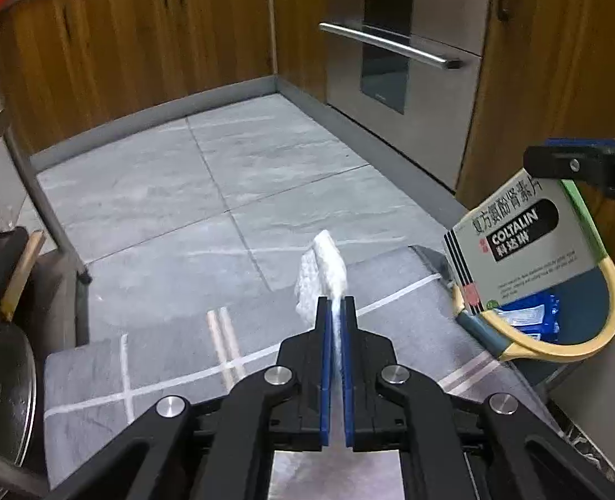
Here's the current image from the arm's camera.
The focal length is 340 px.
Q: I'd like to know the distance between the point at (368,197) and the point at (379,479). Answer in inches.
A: The distance is about 28.9 in.
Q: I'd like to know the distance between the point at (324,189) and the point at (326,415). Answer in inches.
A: The distance is about 34.6 in.
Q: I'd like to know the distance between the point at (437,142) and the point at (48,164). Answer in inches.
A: The distance is about 59.6 in.
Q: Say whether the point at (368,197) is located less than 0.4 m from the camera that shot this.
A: nope
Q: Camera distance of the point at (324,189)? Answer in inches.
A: The depth is 36.5 in.
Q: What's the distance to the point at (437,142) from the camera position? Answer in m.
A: It's about 0.691 m away.
